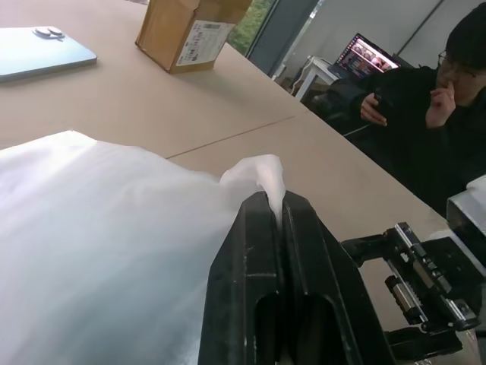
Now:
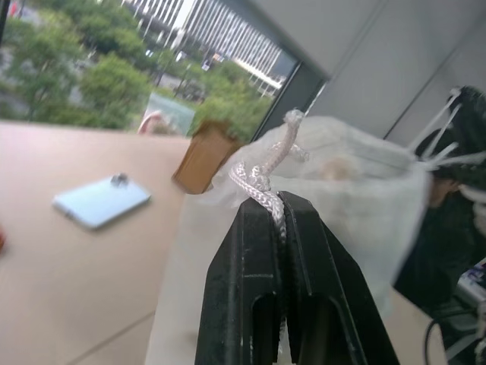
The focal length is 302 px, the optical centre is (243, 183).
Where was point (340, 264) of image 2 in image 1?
on the gripper
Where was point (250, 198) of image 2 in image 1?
moved
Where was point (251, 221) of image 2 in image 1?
on the gripper
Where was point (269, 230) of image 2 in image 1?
on the gripper
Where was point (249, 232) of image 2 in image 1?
on the gripper
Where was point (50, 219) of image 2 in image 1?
out of view
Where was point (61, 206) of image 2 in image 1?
out of view
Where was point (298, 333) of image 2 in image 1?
on the gripper
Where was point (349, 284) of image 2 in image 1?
on the gripper
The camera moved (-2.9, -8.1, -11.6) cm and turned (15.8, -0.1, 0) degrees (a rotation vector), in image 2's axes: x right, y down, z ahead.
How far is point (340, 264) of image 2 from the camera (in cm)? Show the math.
Match in image 1: it moves with the camera, so can't triangulate
Estimated depth: about 6.4 cm
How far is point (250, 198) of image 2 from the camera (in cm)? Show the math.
Match in image 1: it moved, so can't triangulate
Estimated depth: about 8.6 cm
